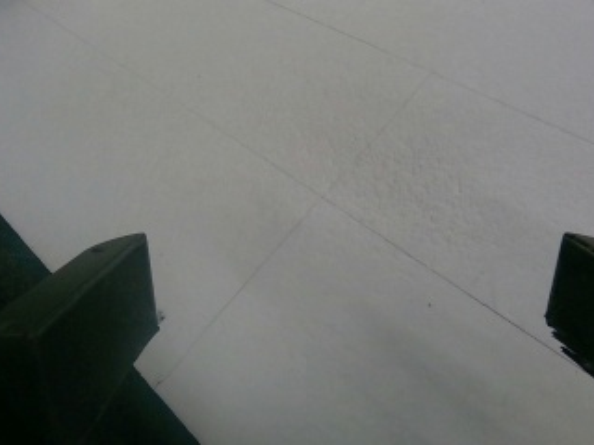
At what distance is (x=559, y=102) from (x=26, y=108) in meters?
0.303

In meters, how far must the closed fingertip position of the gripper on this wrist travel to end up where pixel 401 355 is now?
0.066

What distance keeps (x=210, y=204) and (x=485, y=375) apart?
0.460 feet

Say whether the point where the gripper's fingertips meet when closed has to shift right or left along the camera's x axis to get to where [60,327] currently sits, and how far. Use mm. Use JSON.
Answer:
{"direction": "left", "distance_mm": 50}

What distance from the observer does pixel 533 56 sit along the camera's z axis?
202mm

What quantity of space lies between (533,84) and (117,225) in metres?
0.219

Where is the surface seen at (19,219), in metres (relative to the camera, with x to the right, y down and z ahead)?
(-0.148, -0.001, 0.220)

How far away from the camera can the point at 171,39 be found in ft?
0.854

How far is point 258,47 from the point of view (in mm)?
243

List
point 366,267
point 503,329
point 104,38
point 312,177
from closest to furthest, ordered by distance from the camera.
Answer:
point 503,329 → point 366,267 → point 312,177 → point 104,38

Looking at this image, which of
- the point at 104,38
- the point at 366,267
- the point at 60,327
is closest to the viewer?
the point at 60,327

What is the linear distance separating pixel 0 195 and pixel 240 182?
0.455 feet

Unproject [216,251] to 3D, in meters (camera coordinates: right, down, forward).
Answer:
(-0.037, 0.013, 0.189)

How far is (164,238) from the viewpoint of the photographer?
197 mm

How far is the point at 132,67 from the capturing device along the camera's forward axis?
25.6 cm

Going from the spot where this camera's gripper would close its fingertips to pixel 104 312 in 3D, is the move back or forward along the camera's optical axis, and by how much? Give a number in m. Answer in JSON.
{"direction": "back", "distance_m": 0.036}

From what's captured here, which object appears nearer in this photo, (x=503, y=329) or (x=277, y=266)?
(x=503, y=329)

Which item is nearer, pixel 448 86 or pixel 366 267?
pixel 366 267

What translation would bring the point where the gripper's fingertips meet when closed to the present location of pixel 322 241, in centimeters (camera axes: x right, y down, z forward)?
(-0.2, 0.2, 6.8)

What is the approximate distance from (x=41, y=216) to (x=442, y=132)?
0.693ft

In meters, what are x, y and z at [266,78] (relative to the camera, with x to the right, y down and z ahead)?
(-0.017, -0.082, 0.230)

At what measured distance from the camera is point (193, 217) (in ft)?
0.653

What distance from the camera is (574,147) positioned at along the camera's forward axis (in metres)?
0.176

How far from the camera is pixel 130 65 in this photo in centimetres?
25.7

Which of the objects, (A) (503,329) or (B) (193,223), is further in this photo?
(B) (193,223)

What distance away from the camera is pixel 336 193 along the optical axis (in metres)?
0.189

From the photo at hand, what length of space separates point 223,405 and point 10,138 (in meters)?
0.209
